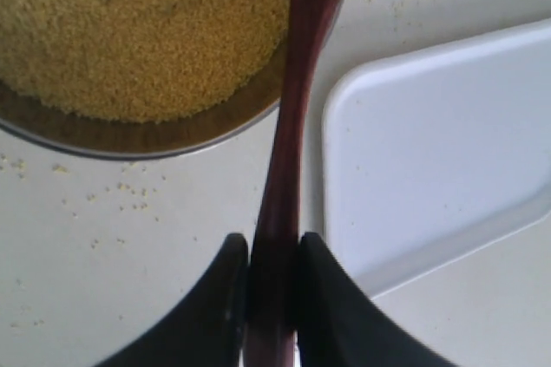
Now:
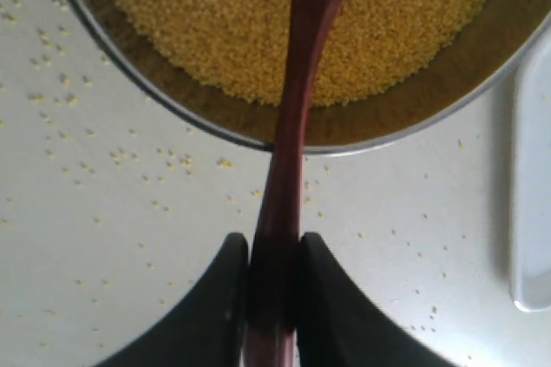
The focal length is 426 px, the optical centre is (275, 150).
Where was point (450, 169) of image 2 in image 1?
hidden
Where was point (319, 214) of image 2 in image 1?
[156, 219]
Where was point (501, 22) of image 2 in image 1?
[278, 70]
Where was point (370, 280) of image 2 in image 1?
hidden
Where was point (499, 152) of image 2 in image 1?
[314, 171]
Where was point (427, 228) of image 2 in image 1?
hidden
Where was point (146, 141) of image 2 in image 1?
out of view
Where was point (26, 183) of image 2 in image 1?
out of view
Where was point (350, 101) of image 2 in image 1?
[164, 121]
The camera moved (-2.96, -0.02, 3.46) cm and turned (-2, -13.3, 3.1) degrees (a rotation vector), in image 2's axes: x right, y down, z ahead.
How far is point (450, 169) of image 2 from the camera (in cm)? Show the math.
Match in image 1: hidden, so can't triangulate
Depth by eye ≈ 22.4 cm
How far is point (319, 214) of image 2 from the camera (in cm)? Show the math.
Match in image 1: (156, 219)
Lens distortion: small
Without the rotation = (156, 219) rotated by (2, 13.3, -3.1) degrees = (261, 205)
Parallax in x = 261 - 319 = -58 px
Pixels from centre = 261 - 275 = -14 px
Depth = (focal length · move right - pixels from centre · move ahead) / parallax = (426 · (-2.96) - (-14) · 3.46) / (-58) = (-1260.96 - (-48.44)) / (-58) = -1212.52 / (-58) = 20.9 cm
